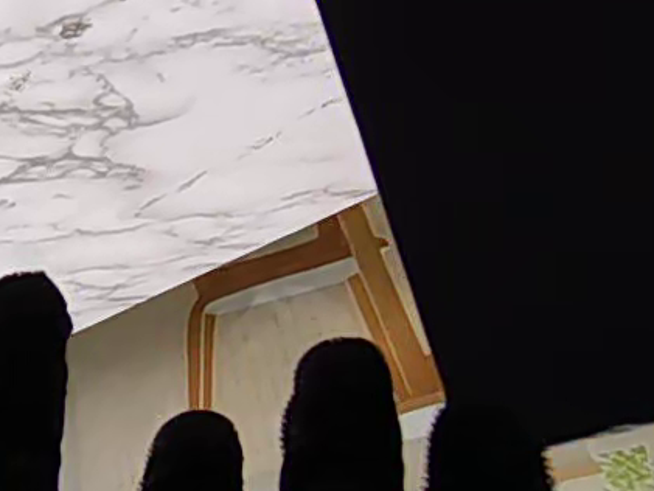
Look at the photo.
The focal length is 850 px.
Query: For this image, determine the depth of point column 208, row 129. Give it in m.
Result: Around 0.346 meters.
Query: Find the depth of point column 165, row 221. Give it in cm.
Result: Around 43.4 centimeters.
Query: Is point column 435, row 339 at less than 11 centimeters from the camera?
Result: No.
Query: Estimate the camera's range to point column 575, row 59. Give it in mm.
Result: Around 160 millimeters.
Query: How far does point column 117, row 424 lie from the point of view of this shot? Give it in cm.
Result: Around 66.2 centimeters.
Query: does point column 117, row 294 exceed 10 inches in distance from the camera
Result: Yes.
